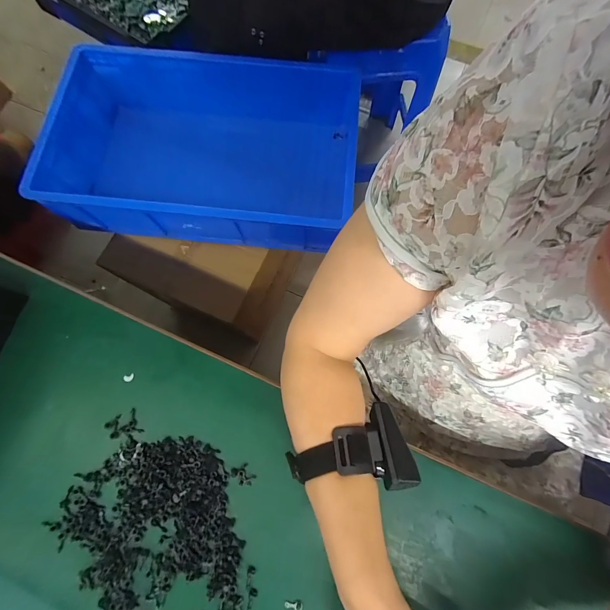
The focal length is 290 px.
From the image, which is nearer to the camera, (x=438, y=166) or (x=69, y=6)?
(x=438, y=166)

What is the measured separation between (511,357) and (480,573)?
221mm

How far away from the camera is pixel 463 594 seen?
10.40 inches

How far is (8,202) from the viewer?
82.9 cm

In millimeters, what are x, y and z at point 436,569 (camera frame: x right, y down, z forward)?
(120, 243, 269)

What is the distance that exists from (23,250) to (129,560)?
40.32 inches

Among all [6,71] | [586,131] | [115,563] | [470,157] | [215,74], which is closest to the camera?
[586,131]

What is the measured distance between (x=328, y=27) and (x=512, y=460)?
2.787 feet

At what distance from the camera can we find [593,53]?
0.096 m

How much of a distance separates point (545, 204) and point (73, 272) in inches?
49.06

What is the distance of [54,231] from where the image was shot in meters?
0.928

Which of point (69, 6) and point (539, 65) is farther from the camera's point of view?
point (69, 6)

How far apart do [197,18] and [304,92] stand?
0.830 ft

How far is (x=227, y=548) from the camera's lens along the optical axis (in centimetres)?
26.9

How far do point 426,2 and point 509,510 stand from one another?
2.659ft

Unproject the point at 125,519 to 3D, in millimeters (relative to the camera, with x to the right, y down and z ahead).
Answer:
(-166, 199, 272)

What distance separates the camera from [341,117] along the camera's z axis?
72.8 centimetres

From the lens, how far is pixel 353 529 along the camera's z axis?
0.207 meters

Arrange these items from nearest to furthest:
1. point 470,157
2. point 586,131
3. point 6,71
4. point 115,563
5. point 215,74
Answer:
point 586,131 → point 470,157 → point 115,563 → point 215,74 → point 6,71

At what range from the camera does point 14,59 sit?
109.9 cm

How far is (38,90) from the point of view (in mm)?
1167

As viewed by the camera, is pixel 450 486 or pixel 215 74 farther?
pixel 215 74

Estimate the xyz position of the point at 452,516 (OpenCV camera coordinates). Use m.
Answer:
(0.142, 0.203, 0.282)
